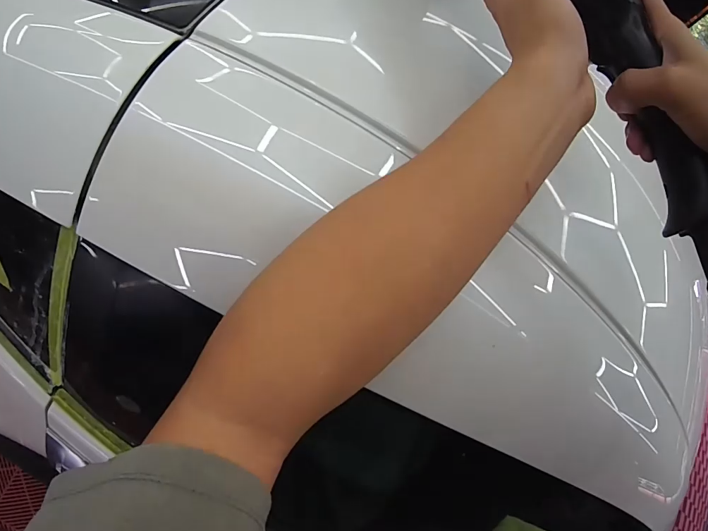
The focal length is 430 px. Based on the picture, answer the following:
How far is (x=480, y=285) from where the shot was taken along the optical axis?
0.305m

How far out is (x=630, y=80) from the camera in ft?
0.632

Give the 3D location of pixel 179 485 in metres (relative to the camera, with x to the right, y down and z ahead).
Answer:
(-0.057, 0.079, 0.130)

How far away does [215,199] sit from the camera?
336 mm

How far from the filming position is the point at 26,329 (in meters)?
0.306

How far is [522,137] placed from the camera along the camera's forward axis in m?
0.179

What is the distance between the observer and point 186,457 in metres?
0.137

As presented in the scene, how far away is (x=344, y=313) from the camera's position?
0.539ft

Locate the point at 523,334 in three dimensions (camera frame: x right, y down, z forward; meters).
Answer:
(0.129, 0.050, 0.305)

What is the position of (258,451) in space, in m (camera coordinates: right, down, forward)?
(-0.034, 0.073, 0.154)

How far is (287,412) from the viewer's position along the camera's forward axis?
163 millimetres

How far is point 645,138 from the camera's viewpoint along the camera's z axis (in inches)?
8.32
